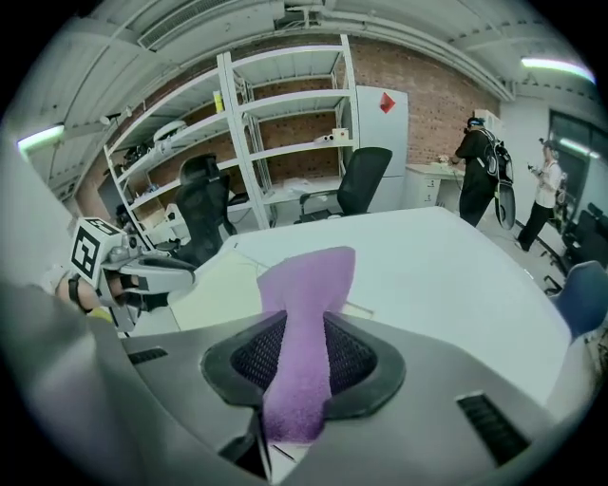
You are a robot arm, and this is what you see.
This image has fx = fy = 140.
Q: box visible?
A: yes
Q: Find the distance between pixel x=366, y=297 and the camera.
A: The distance between the lens and pixel x=366, y=297 is 0.226 m.
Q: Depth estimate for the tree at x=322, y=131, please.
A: No tree in view, so I can't say.
